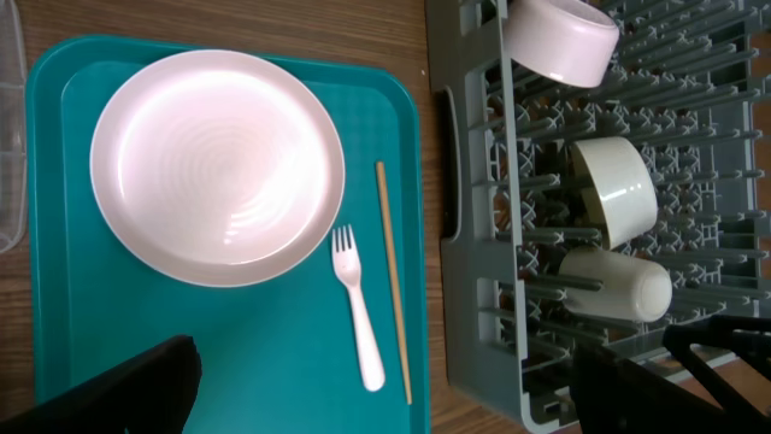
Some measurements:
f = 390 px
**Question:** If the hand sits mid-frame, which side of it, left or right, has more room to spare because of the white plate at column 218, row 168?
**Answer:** right

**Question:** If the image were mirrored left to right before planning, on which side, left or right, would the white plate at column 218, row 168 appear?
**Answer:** right

